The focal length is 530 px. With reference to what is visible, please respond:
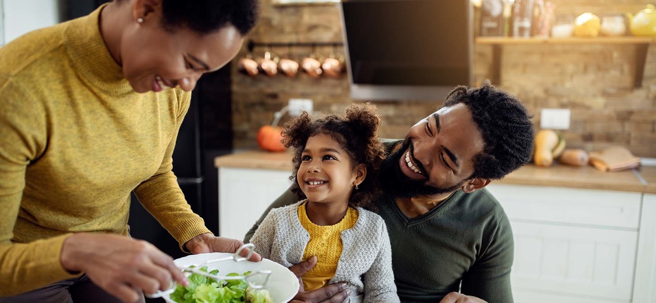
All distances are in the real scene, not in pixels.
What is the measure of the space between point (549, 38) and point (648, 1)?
549 millimetres

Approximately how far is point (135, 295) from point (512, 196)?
2037 millimetres

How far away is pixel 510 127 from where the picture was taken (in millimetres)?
1307

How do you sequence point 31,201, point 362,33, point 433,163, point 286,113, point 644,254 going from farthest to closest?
point 286,113
point 362,33
point 644,254
point 433,163
point 31,201

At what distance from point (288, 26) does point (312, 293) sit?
231 cm

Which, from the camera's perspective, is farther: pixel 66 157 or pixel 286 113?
pixel 286 113

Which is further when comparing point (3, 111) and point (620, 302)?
point (620, 302)

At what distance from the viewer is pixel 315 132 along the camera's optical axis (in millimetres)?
1415

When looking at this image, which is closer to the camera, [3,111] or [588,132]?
[3,111]

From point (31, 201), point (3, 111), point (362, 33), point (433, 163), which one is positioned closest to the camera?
point (3, 111)

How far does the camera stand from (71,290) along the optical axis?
114cm

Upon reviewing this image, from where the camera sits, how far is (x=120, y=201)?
1094 mm

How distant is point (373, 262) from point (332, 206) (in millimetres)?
180

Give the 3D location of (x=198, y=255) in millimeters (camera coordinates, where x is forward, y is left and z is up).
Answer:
(1048, 255, -204)

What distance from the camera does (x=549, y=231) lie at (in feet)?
7.95

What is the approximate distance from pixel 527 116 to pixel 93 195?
102 centimetres

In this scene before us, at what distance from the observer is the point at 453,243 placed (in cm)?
139

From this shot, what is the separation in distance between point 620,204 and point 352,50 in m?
1.48

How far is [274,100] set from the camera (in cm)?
334

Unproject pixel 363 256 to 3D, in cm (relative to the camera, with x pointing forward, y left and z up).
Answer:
(129, -9, -26)

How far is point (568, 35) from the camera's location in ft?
8.75

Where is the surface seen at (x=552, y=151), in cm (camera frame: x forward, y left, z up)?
(276, -116, 0)

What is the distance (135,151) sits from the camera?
1.00 metres
